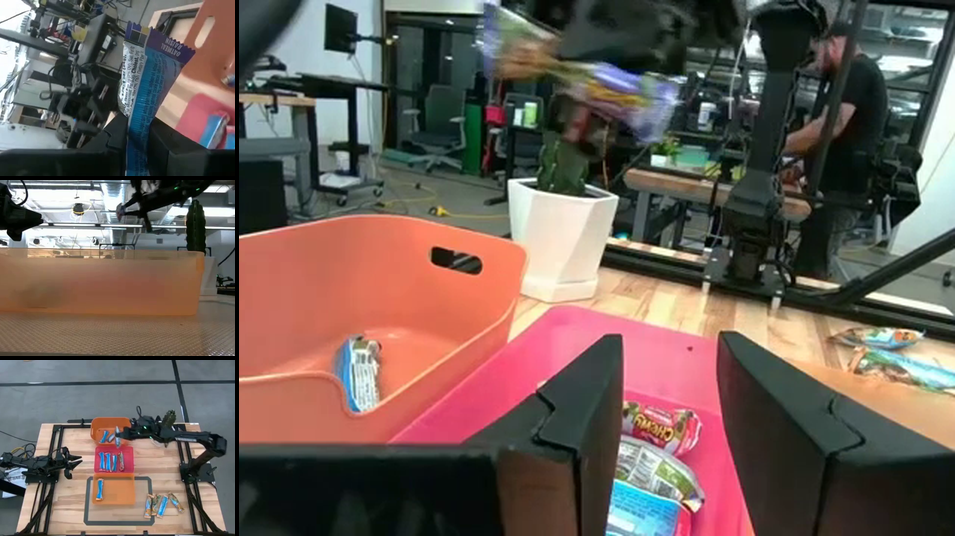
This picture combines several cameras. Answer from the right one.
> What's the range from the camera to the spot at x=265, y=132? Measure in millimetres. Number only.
3617
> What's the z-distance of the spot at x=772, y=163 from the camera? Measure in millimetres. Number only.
685
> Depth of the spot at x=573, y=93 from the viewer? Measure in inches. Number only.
12.3
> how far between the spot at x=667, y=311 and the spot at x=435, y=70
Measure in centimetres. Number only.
510.7
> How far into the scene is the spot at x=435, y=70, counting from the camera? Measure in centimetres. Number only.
502.8
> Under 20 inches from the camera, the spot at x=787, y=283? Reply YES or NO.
NO
